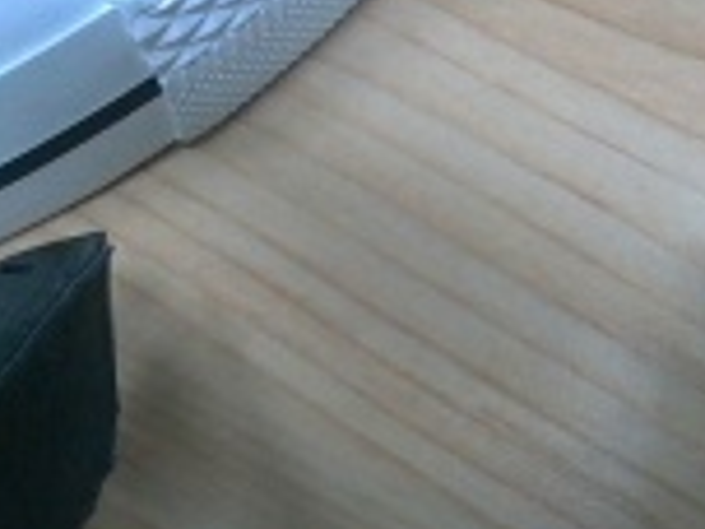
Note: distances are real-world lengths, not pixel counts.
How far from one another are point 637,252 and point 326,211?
37 millimetres

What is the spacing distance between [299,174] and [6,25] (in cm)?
4.2

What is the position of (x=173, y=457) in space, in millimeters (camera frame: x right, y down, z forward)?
(-19, 20, 107)

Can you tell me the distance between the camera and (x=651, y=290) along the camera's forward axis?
0.117m

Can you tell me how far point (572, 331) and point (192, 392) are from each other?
0.043 m

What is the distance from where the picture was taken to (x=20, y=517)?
2.76 inches

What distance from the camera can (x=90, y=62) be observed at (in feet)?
0.324

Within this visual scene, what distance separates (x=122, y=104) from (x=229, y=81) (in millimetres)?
14

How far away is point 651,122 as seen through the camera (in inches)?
5.02

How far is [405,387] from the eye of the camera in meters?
0.111

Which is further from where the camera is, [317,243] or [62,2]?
[317,243]

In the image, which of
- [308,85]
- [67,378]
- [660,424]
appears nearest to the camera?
[67,378]

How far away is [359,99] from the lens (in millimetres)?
129

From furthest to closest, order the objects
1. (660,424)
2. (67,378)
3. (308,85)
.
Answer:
(308,85)
(660,424)
(67,378)

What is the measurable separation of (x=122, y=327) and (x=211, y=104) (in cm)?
2.8

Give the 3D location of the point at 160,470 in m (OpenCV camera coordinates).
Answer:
(-0.020, 0.022, 0.106)

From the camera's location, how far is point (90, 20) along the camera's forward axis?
9.4cm

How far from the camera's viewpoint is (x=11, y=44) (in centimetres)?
9.2

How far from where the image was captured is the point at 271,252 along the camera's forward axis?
118 mm

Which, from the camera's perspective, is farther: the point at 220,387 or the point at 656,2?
the point at 656,2

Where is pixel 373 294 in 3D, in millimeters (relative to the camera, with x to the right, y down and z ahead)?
(2, 3, 116)

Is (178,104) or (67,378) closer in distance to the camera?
(67,378)
